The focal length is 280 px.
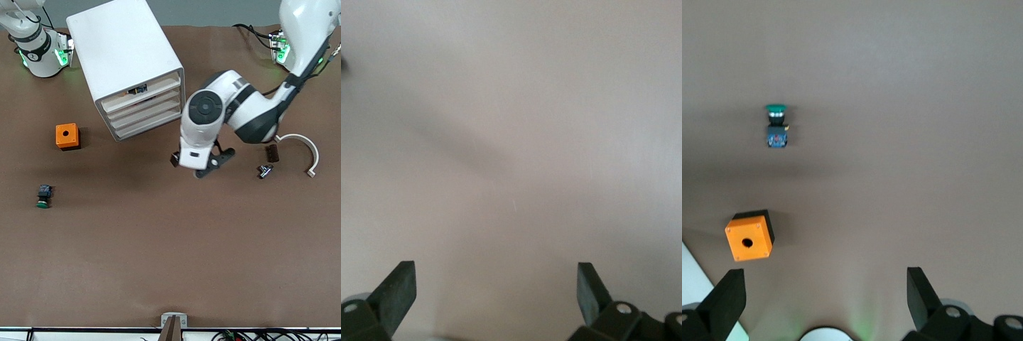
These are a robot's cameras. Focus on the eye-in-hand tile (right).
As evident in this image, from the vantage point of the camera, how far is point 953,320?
0.100 metres

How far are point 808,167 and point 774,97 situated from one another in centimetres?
15.2

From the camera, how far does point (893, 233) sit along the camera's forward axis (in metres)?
0.626

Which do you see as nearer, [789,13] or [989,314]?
[789,13]

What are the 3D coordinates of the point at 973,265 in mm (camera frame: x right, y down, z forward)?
(293, 230, 670)

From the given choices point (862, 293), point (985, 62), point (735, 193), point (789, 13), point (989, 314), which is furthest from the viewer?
point (989, 314)

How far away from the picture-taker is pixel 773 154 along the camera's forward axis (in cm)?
54.9

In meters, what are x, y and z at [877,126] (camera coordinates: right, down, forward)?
(0.049, -0.088, 0.545)

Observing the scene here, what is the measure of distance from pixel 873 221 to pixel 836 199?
98 mm

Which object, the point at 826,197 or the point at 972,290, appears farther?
the point at 972,290

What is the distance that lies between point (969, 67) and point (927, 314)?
0.515m

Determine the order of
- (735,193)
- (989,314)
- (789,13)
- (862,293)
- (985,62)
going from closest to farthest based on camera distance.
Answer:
(789,13) < (985,62) < (735,193) < (862,293) < (989,314)

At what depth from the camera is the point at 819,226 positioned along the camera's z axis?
1.999ft

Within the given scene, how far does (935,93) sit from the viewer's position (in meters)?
0.532

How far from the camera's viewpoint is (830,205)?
59.4 cm

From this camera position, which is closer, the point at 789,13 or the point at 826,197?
the point at 789,13

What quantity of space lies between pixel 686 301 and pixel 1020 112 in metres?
0.767

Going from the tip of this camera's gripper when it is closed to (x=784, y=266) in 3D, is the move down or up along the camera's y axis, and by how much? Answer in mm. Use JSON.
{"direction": "down", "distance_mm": 165}

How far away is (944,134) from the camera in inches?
22.05

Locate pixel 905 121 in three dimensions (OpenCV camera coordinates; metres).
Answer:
(0.104, -0.096, 0.546)

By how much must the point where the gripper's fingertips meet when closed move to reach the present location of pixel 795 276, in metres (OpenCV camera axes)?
(-0.121, 0.193, 0.485)

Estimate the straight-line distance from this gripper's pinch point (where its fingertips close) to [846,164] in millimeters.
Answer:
410

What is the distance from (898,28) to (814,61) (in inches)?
6.33

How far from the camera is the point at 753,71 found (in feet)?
1.631

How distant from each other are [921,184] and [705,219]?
0.474 metres

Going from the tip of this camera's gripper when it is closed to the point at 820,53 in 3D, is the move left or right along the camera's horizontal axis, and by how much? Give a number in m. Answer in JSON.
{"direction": "left", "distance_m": 0.042}

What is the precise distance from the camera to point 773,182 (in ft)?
1.864
